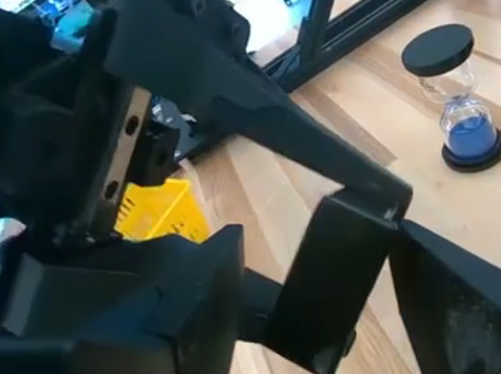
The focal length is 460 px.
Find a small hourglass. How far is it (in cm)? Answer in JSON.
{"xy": [439, 50], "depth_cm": 29.2}
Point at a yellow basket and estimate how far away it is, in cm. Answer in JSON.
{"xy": [158, 199], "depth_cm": 46.8}
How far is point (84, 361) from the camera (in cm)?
3.5
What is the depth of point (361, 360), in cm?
27.6
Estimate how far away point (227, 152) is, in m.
0.541
